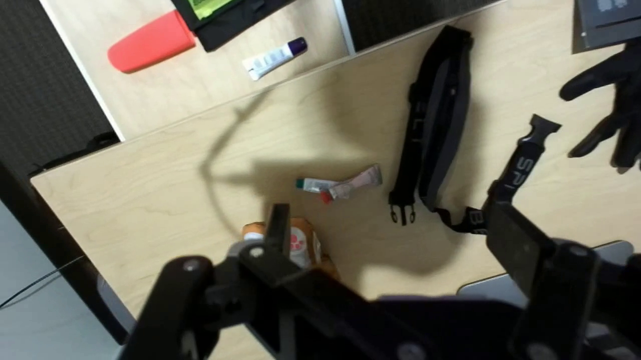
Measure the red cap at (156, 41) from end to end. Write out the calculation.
Physical size: about 10.7 cm
Opposite edges: (111, 64), (187, 26)
Apparent size = sqrt((187 - 111)^2 + (64 - 26)^2) = 85 px
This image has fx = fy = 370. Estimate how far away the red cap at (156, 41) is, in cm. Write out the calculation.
Distance = focal length * physical size / apparent size = 370 * 10.7 / 85 = 46.6 cm
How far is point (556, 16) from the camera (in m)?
0.391
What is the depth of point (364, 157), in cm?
45.2
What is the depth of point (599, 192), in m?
0.475
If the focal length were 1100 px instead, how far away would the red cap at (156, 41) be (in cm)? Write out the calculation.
Distance = focal length * physical size / apparent size = 1100 * 10.7 / 85 = 138.5 cm
